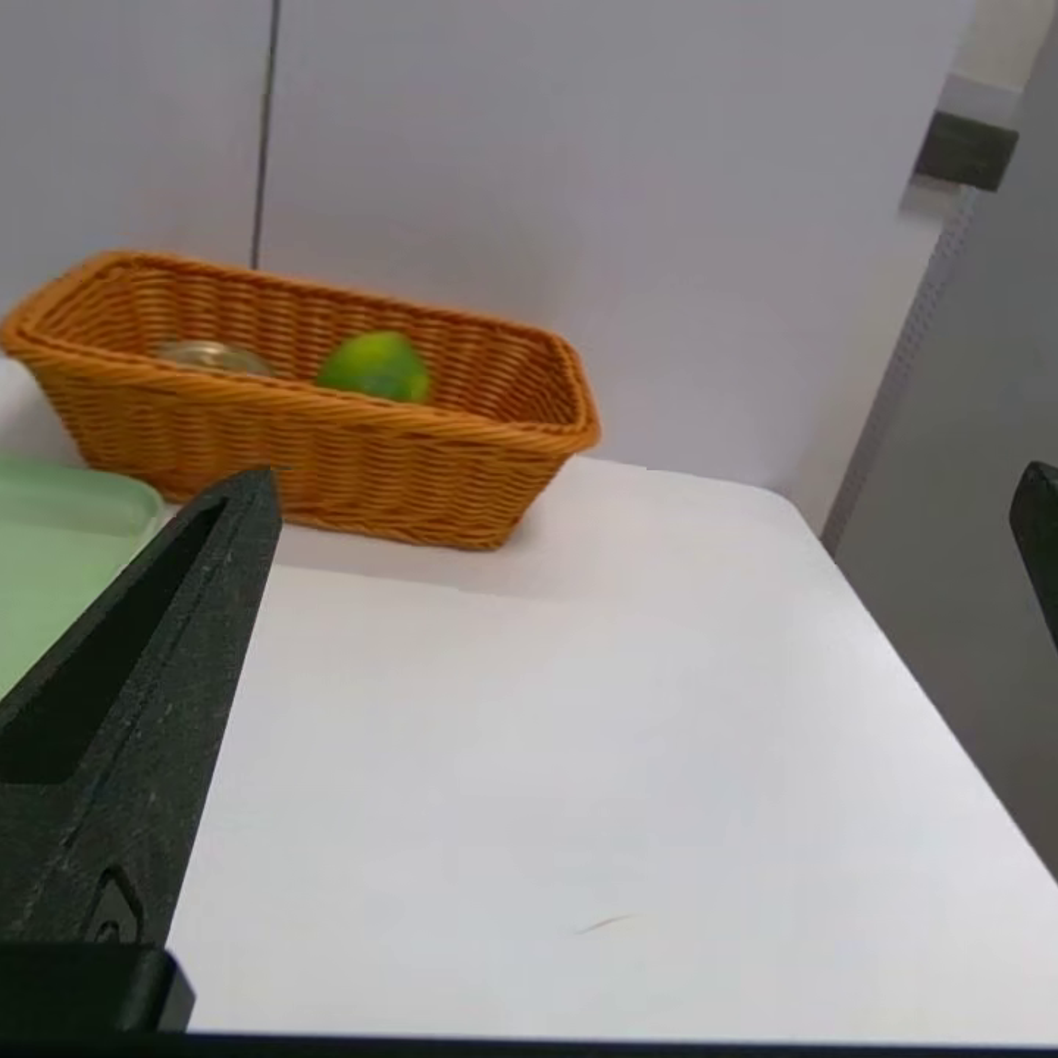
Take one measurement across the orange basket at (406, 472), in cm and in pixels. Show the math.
Physical span ≈ 26.2 cm
Edges: (1, 346), (573, 452)
Span in pixels = √((573 − 1)² + (452 − 346)²) = 582 px
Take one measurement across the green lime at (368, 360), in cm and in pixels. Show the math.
Physical span ≈ 5.4 cm
Edges: (332, 353), (427, 372)
Span in pixels = √((427 − 332)² + (372 − 353)²) = 97 px
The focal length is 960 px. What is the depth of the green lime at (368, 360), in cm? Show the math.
Depth = focal length × physical span ÷ span in pixels = 960 × 5.4 ÷ 97 = 53.4 cm
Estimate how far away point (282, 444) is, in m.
0.47
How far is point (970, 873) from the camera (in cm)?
38.6
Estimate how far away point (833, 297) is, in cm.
65.2
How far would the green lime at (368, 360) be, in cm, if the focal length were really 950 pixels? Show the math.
Depth = focal length × physical span ÷ span in pixels = 950 × 5.4 ÷ 97 = 52.9 cm
